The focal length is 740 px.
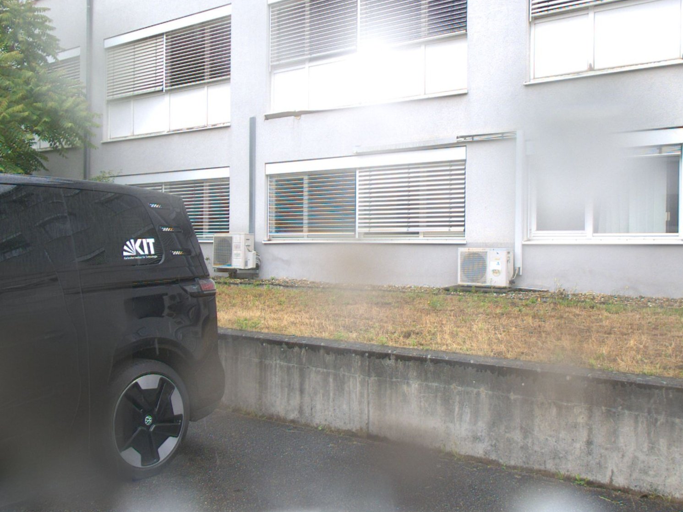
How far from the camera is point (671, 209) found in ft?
32.6

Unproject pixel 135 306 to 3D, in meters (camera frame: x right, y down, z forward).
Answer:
(-1.33, 0.31, 4.75)

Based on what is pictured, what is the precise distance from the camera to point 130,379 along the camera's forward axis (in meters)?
4.62

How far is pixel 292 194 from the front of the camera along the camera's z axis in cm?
1369

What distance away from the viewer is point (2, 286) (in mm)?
4019

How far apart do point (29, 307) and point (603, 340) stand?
172 inches

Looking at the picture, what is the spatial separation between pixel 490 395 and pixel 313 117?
8.88 meters

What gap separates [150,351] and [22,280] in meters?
1.29

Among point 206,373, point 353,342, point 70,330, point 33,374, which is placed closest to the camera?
point 33,374

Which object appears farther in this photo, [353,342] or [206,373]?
[353,342]

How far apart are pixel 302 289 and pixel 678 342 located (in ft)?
23.5

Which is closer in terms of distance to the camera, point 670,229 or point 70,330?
point 70,330

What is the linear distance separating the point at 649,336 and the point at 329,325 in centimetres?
282

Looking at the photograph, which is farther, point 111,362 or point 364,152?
point 364,152

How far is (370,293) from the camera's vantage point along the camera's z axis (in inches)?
407

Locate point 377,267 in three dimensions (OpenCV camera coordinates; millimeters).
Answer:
(601, 179, 12393)

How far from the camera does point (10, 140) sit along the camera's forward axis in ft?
43.3

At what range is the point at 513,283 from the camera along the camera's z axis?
10.7 metres

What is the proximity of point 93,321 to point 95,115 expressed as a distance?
35.1 ft

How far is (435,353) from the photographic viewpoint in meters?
5.57

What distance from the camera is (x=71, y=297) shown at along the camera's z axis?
437 cm

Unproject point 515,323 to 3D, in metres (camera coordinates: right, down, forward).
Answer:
(1.73, 0.64, 7.40)

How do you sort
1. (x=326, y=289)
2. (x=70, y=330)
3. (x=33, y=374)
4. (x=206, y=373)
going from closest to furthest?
1. (x=33, y=374)
2. (x=70, y=330)
3. (x=206, y=373)
4. (x=326, y=289)
